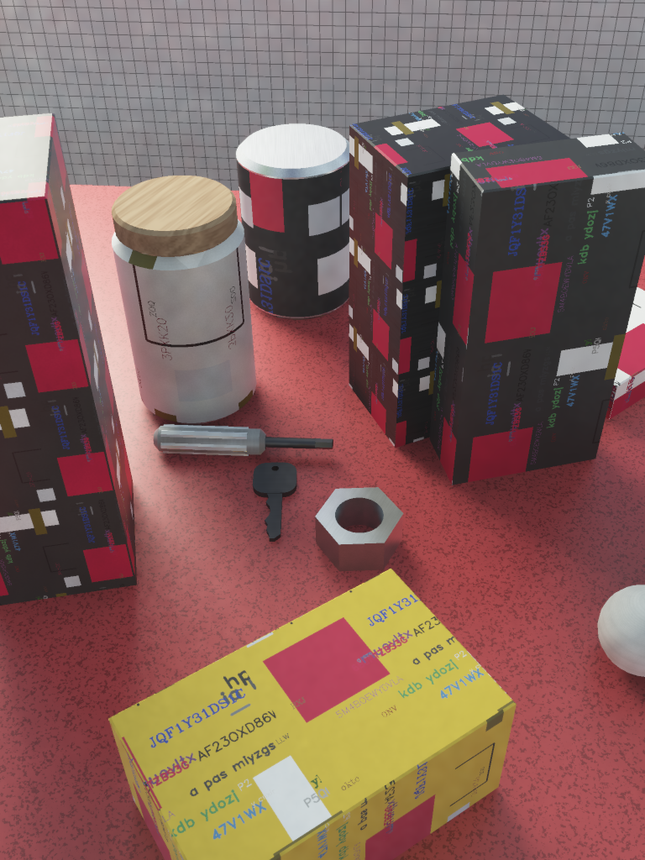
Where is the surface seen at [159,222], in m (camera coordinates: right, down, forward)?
(-0.083, -0.106, 0.472)

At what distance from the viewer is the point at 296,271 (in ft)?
1.975

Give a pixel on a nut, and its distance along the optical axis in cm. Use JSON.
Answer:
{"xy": [364, 513], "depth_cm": 48.2}

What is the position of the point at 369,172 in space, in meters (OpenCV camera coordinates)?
(0.023, -0.127, 0.459)

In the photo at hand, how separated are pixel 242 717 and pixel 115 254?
26.4 centimetres

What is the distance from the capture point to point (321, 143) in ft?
1.921

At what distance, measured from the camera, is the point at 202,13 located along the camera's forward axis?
88.3 cm

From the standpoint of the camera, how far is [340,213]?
1.935 ft

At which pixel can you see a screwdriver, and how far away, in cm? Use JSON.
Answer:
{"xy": [227, 440], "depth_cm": 52.1}

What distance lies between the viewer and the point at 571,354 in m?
0.466

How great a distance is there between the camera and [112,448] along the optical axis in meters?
0.431

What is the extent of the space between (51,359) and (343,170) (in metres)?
0.275

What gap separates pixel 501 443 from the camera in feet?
1.626

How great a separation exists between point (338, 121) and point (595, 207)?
1.895 feet

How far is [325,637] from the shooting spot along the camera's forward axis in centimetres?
36.0

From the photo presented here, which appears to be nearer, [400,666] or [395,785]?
[395,785]

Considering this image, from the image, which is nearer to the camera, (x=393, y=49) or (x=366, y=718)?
(x=366, y=718)

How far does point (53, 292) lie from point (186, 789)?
0.604ft

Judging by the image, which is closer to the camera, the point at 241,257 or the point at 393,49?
the point at 241,257
